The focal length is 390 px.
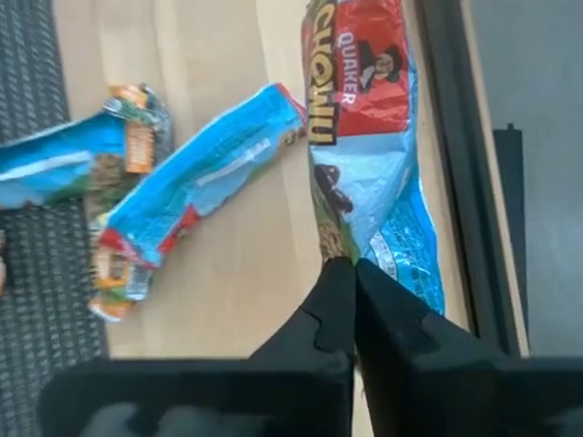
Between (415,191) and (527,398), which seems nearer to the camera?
(527,398)

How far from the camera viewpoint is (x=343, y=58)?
107 millimetres

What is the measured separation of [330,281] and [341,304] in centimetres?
1.2

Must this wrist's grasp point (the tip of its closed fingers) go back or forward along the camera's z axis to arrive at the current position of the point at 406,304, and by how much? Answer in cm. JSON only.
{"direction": "back", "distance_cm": 3.4}

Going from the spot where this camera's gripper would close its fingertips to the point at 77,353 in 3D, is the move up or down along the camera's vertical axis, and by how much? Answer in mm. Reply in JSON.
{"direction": "down", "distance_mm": 55}

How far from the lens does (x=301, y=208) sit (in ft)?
0.704

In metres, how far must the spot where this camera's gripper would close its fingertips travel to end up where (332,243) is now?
0.012

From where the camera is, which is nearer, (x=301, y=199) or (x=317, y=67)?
(x=317, y=67)

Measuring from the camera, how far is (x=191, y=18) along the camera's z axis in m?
0.222

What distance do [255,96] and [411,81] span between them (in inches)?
4.11

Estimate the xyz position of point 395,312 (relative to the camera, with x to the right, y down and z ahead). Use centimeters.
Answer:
(1.9, 1.7, 7.2)

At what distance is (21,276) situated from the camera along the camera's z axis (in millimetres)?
219

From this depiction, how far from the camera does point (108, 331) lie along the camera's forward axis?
0.219m

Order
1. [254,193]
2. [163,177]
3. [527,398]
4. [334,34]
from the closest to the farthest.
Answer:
[527,398], [334,34], [163,177], [254,193]

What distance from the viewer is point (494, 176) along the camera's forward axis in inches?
8.60

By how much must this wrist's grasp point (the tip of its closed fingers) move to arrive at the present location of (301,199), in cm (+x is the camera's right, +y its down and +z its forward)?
(-1.1, -2.8, 10.7)

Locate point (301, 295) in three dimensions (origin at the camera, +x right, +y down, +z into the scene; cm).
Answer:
(0.6, 4.2, 21.2)

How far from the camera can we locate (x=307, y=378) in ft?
0.113

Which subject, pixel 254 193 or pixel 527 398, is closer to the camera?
pixel 527 398

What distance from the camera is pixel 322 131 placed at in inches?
4.26

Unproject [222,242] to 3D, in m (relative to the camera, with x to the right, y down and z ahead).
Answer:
(-0.037, 0.013, 0.216)

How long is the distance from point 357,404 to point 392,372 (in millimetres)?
160

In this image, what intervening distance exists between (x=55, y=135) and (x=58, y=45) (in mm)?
67

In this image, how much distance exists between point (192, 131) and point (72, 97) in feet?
0.220

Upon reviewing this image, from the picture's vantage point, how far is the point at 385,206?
0.107 metres

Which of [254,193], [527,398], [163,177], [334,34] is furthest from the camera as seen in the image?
[254,193]

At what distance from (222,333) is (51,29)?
19.0 centimetres
